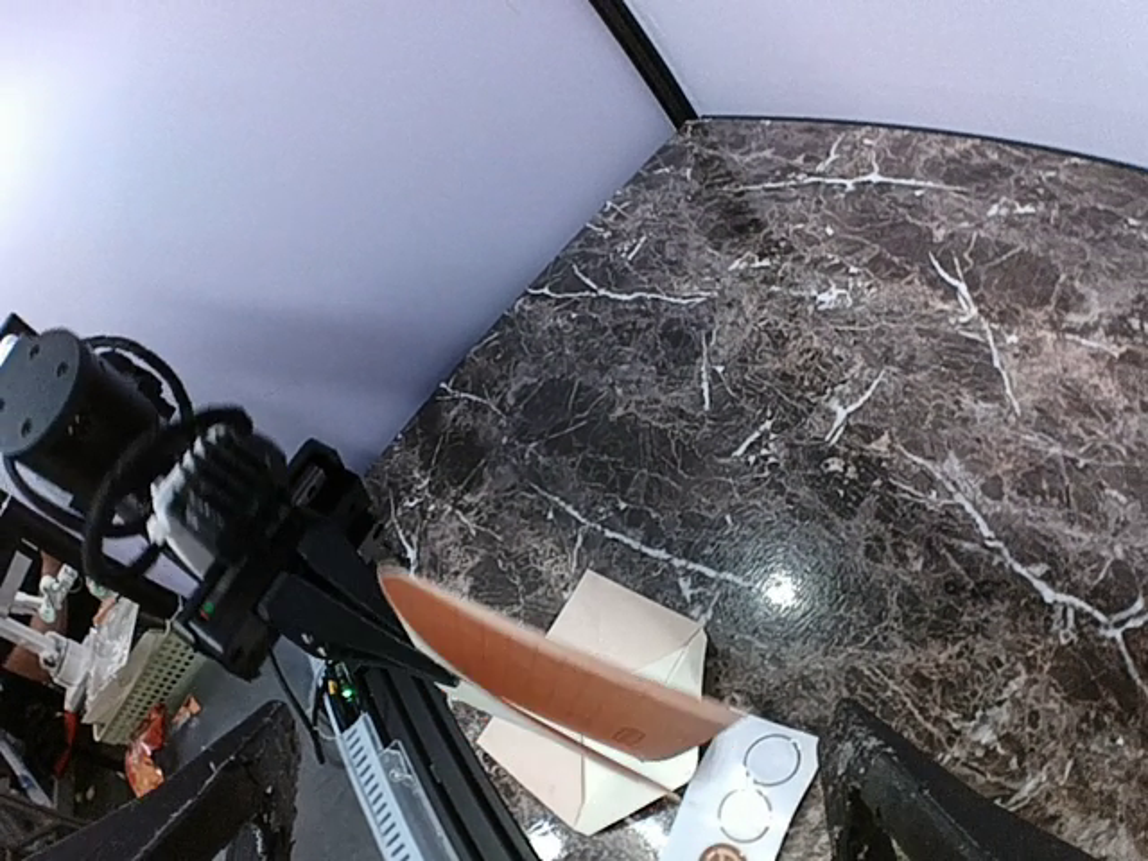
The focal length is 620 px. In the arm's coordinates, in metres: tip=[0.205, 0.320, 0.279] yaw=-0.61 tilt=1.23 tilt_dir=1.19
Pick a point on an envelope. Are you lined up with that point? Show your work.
Envelope: at (607, 619)
Where the gripper would land, going straight down: (838, 806)
Gap right in the image: about -0.138 m
Gap up in the image: about 0.156 m
Image right, in the arm's axes = (cos(yaw), sin(yaw)) = (cos(-0.61), sin(-0.61)) = (0.820, -0.573)
Image up, in the arm's axes = (-sin(yaw), cos(yaw)) = (0.573, 0.820)
Move = gap right * image right + gap up * image up = -0.138 * (0.820, -0.573) + 0.156 * (0.573, 0.820) = (-0.024, 0.207) m
Goal = tip + move = (0.205, 0.320) + (-0.024, 0.207) = (0.181, 0.527) m
Distance to move = sqrt((-0.024)^2 + 0.207^2) = 0.208 m
Lined up (within 0.02 m)? 0.208 >= 0.02, so no
